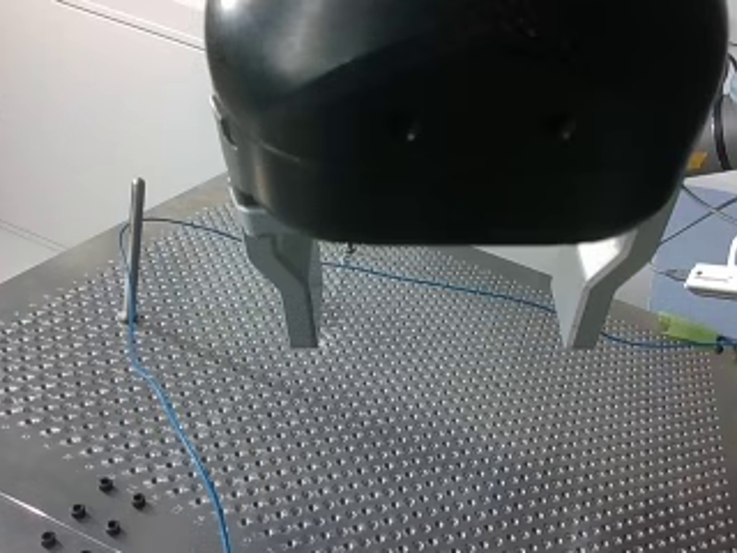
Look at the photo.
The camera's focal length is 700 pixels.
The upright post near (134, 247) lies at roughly 0.692 m from the camera.
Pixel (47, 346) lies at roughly 0.667 m from the camera.
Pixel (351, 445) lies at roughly 0.642 m from the camera.
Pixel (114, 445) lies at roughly 0.580 m from the camera.
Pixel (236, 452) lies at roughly 0.603 m from the camera.
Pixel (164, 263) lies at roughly 0.840 m from the camera.
